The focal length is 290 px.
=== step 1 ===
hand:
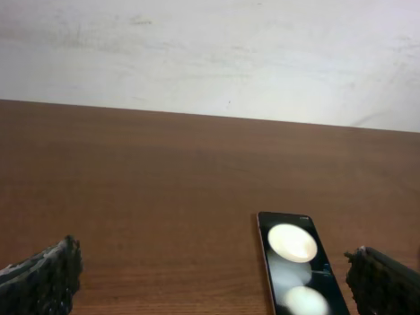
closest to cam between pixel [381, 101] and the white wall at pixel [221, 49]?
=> The white wall at pixel [221, 49].
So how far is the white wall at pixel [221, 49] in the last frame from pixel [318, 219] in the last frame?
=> 362 mm.
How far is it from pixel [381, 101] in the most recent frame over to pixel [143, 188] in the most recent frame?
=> 571 mm.
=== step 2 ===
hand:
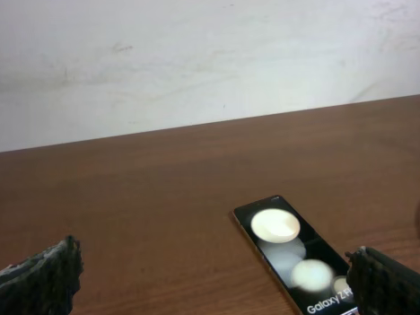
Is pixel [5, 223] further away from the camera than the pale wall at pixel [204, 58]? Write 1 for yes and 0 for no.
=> 0
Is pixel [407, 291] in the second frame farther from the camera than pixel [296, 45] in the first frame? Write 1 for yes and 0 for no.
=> 0
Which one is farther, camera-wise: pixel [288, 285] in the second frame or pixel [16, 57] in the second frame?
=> Pixel [16, 57] in the second frame.
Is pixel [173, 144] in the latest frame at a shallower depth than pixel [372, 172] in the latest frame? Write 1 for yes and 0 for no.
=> 0
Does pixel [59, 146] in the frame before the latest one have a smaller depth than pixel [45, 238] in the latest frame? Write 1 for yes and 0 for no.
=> 0
